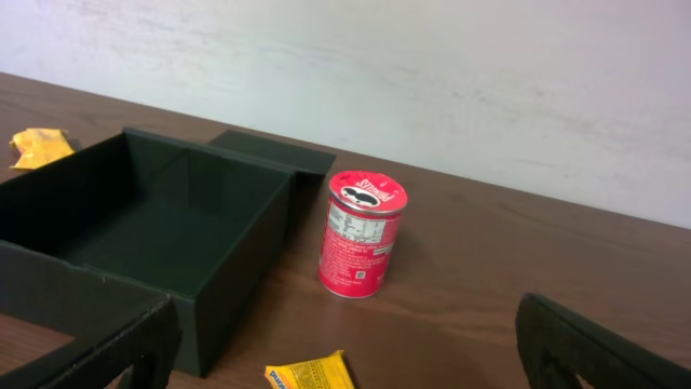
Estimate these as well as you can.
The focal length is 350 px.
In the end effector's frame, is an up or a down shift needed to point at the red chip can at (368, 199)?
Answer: Down
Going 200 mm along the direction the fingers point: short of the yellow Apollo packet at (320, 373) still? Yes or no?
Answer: No
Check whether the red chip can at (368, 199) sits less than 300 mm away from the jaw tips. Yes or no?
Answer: Yes
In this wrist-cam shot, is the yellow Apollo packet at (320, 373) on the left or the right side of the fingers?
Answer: Left
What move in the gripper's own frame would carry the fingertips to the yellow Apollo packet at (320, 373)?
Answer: Left: 15 mm; down: 135 mm; forward: 90 mm
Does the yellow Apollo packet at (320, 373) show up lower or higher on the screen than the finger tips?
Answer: Lower
